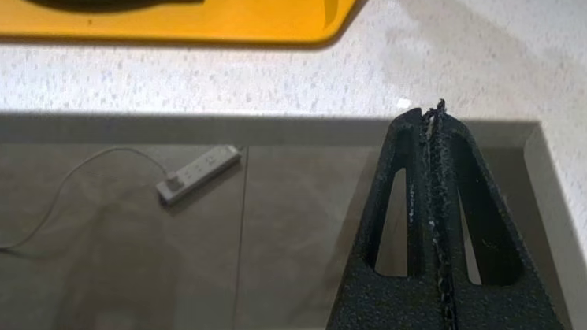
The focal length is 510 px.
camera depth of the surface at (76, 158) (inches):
54
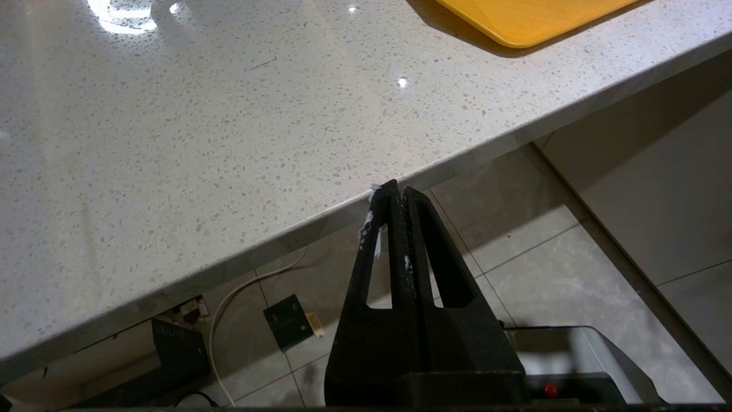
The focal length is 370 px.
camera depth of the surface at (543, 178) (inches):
48
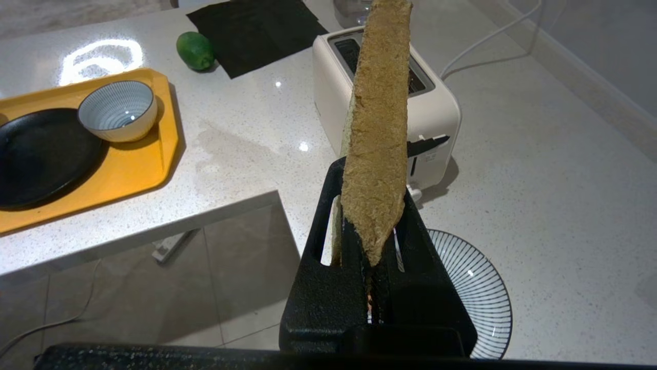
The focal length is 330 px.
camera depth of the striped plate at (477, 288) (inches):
16
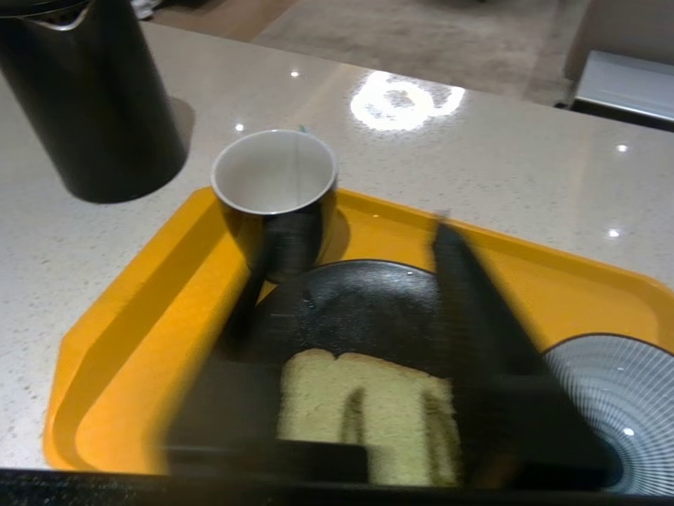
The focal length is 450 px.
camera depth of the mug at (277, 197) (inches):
15
